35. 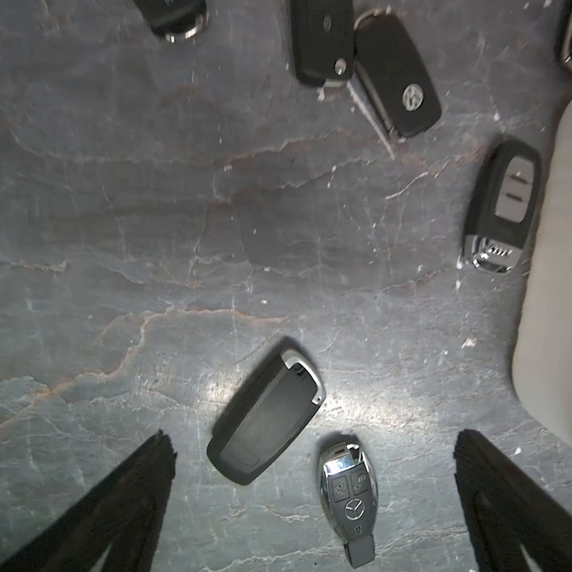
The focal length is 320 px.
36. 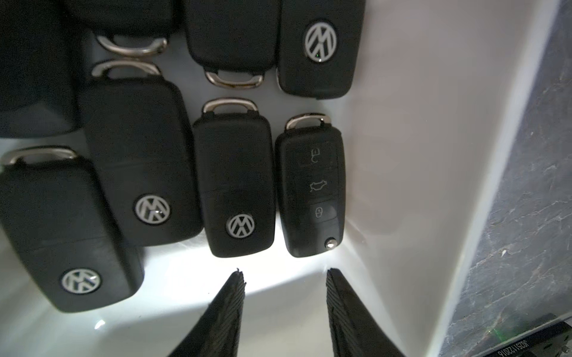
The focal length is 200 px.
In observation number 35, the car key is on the right.
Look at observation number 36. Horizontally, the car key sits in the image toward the left.
